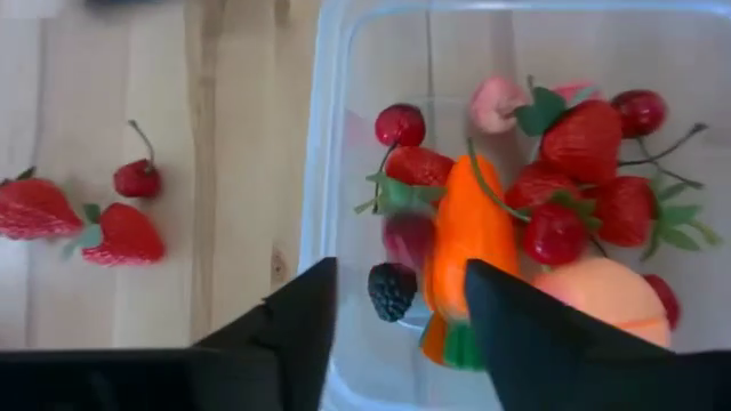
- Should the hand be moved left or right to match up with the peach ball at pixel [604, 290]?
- right
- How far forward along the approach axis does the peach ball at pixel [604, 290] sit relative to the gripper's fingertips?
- approx. 0.018m
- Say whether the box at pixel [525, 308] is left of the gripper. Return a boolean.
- false
